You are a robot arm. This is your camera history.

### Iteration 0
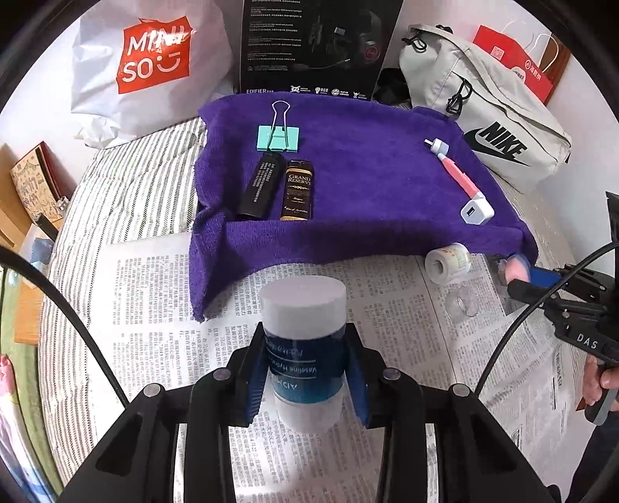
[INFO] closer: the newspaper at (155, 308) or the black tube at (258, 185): the newspaper

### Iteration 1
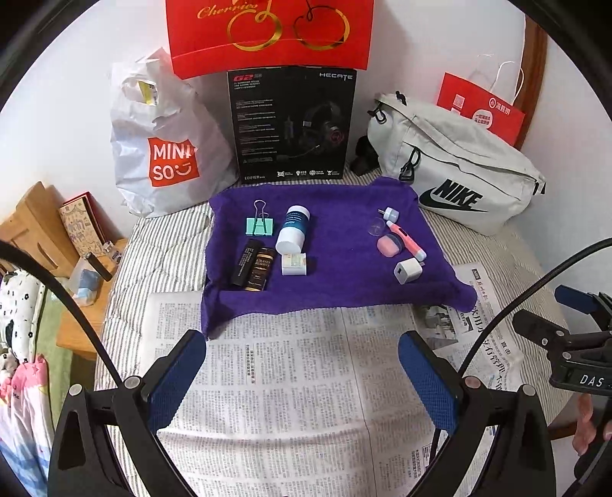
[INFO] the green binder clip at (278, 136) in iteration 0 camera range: 21cm
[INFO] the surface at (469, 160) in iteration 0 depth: 25cm
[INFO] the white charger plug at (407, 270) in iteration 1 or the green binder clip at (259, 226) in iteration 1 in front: the white charger plug
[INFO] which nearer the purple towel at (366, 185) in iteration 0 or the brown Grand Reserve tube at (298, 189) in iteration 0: the brown Grand Reserve tube
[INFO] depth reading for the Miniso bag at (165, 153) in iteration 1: 29cm
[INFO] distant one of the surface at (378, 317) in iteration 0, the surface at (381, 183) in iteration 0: the surface at (381, 183) in iteration 0
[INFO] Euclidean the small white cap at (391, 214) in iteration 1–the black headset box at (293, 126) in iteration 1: 23cm
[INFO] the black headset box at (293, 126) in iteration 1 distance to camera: 36cm
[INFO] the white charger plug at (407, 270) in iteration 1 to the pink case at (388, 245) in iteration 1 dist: 5cm
